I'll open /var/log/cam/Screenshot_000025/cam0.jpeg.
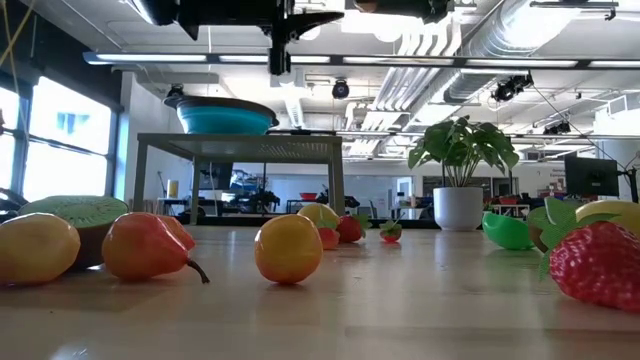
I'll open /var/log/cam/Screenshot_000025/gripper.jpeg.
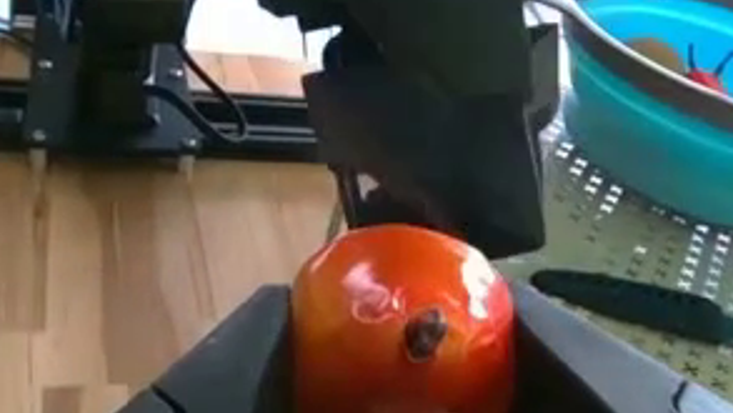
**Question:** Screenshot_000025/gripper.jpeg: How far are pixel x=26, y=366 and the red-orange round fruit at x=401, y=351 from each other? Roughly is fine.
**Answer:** 398 mm

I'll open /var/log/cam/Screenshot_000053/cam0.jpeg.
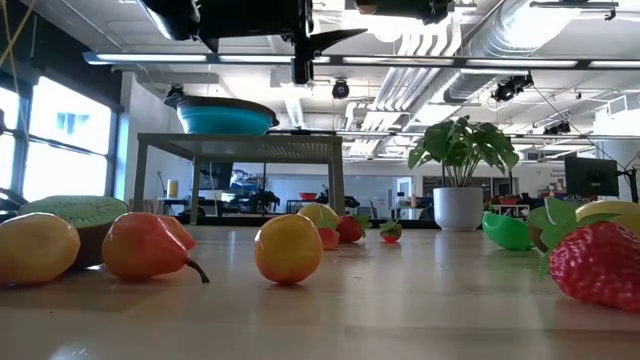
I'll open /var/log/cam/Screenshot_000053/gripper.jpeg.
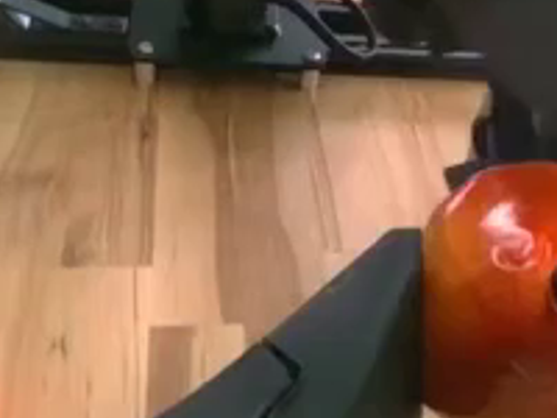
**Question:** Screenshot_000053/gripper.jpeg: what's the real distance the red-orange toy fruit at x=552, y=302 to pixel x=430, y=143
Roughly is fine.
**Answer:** 511 mm

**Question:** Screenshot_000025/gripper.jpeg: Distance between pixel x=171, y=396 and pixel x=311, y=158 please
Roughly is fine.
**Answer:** 593 mm

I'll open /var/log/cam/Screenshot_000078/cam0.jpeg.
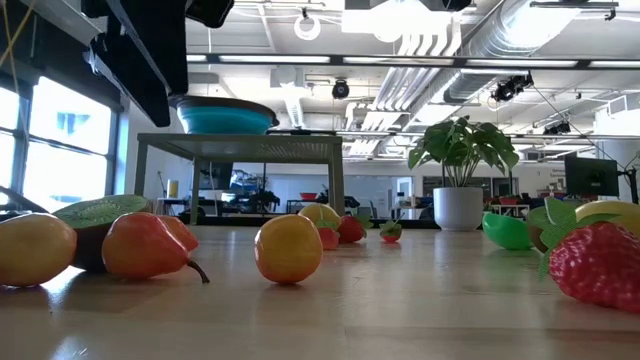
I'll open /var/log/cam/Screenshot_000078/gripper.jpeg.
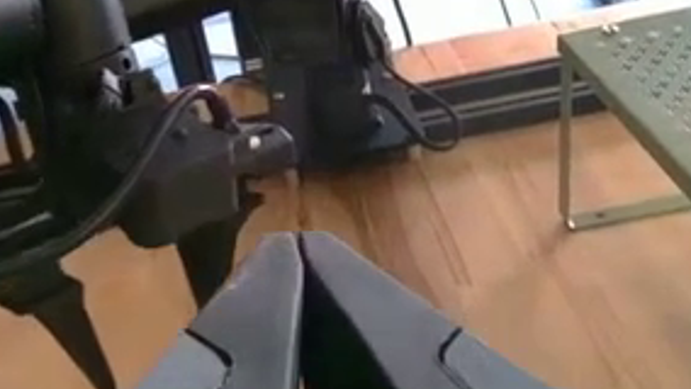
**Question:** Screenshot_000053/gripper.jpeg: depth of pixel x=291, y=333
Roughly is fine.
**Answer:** 77 mm

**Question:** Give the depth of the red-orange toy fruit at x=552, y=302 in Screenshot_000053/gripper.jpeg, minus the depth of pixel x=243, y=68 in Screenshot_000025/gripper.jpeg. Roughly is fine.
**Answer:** -673 mm

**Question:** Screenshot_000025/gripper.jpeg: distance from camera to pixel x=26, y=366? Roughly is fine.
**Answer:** 431 mm

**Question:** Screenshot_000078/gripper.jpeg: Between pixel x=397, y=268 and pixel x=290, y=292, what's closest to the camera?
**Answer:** pixel x=290, y=292

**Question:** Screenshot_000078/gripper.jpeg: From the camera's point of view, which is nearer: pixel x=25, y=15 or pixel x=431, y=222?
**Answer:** pixel x=25, y=15

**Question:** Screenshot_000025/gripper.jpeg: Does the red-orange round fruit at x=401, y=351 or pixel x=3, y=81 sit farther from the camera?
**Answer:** pixel x=3, y=81

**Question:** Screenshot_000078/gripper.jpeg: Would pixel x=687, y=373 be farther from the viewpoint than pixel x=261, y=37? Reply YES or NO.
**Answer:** NO

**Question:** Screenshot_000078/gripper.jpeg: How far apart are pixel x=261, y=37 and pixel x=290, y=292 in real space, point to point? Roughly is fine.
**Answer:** 567 mm

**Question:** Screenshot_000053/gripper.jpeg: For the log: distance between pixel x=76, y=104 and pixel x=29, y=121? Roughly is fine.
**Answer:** 31 mm

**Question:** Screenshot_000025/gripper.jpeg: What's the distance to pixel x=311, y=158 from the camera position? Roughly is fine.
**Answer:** 660 mm

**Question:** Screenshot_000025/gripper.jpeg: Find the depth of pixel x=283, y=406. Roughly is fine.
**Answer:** 88 mm

